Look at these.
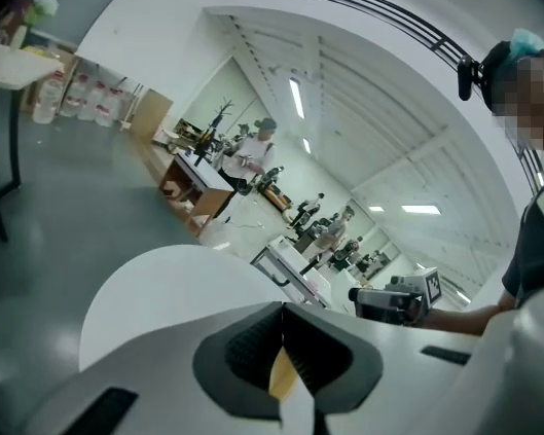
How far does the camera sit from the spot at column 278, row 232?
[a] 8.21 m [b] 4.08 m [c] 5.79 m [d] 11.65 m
b
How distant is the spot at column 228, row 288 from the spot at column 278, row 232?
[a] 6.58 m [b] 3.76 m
b
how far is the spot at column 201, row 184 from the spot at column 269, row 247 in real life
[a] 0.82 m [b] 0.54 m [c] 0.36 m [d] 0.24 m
a
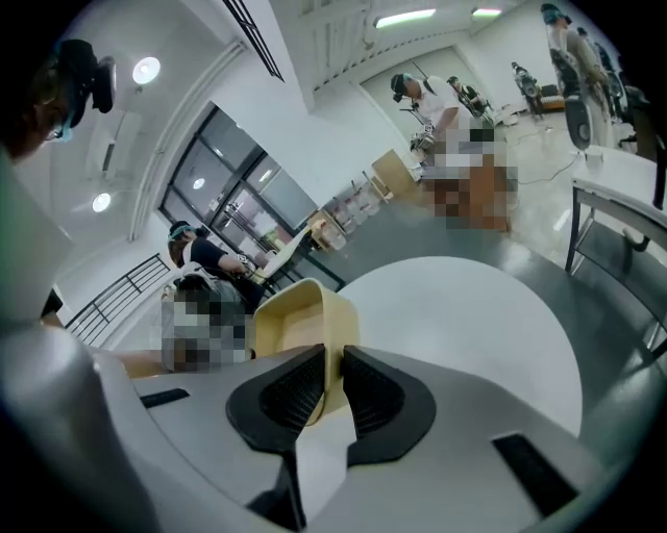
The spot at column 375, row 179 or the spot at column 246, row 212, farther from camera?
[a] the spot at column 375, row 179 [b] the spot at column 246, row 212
b
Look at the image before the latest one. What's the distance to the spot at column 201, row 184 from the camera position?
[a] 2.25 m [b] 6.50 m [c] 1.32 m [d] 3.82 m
c
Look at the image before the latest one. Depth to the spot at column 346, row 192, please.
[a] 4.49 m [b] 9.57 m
a
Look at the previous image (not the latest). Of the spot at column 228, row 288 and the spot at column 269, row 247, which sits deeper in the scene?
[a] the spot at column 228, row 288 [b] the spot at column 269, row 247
b
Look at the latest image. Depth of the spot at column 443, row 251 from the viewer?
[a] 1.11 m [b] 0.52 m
a
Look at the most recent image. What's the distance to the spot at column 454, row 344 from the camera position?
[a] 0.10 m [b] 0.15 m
b
